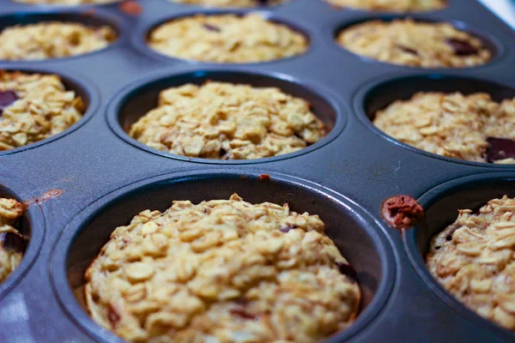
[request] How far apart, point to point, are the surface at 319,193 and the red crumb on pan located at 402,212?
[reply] About 2.2cm.
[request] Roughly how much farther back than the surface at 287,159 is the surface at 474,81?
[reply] About 5.2cm.
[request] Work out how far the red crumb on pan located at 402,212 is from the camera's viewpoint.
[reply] About 20.2cm.
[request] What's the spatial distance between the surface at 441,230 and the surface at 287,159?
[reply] About 4.5cm.
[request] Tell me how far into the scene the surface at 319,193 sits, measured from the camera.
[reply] About 21.1cm.
